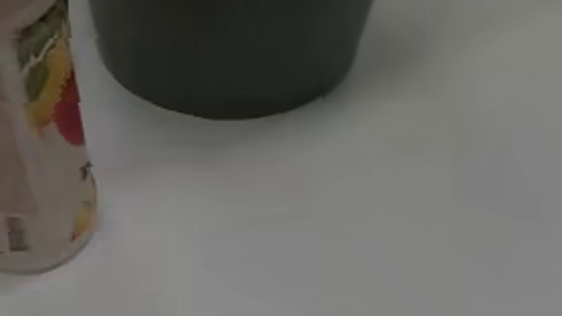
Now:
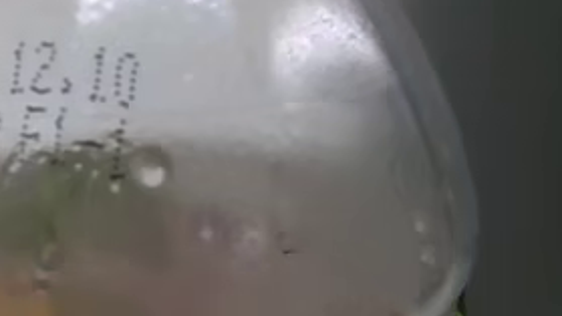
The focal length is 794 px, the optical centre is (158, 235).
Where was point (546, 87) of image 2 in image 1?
out of view
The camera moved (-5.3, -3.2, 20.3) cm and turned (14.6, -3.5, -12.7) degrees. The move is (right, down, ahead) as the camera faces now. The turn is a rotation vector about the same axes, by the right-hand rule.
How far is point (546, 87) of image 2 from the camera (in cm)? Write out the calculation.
In image 1: out of view, so can't triangulate
Depth ≈ 15.4 cm
